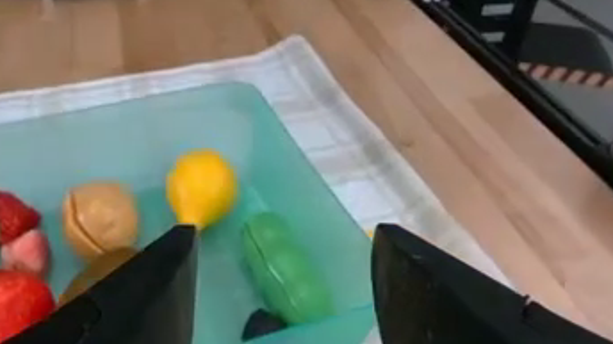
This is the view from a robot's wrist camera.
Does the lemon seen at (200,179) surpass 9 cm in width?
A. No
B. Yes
A
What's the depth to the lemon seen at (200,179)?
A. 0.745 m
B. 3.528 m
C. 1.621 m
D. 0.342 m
D
